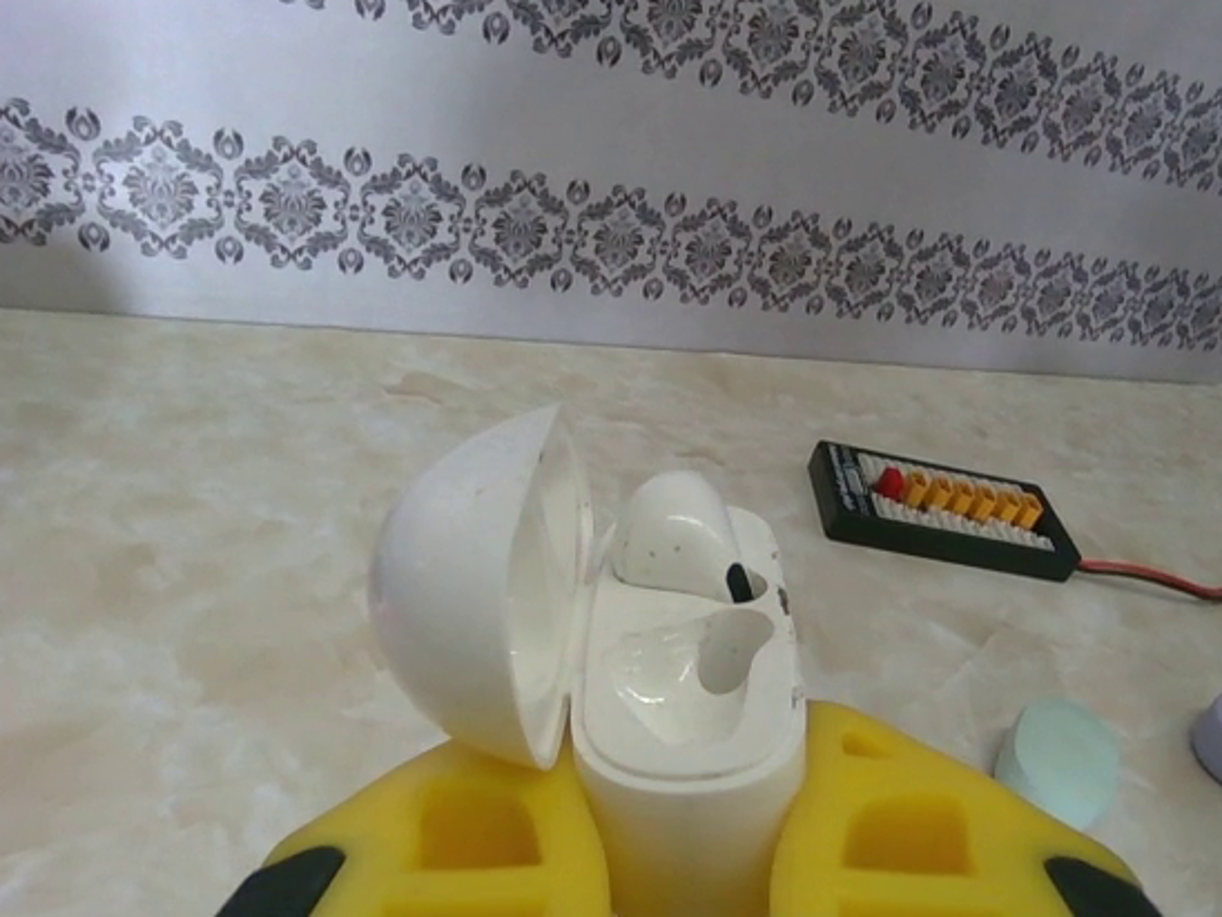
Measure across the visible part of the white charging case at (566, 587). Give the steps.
Physical span ≈ 4.1 cm
Opposite edges: (443, 459), (784, 815)
Apparent span = √((784 - 443)² + (815 - 459)²) = 493 px
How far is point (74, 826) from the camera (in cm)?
25.0
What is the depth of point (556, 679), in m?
0.07
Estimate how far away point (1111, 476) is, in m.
0.60
